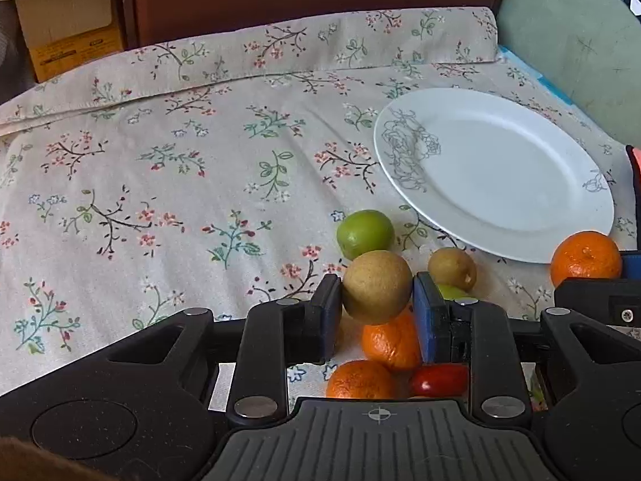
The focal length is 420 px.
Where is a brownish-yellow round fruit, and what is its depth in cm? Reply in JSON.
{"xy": [451, 266], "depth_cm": 22.4}
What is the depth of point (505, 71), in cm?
47.3
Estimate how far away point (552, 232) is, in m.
0.287
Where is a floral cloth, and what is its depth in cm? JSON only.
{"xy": [196, 172], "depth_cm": 27.0}
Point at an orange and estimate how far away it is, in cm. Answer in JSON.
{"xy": [589, 254], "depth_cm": 16.1}
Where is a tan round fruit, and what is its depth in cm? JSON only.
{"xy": [378, 277], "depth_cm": 14.1}
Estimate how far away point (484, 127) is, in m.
0.367
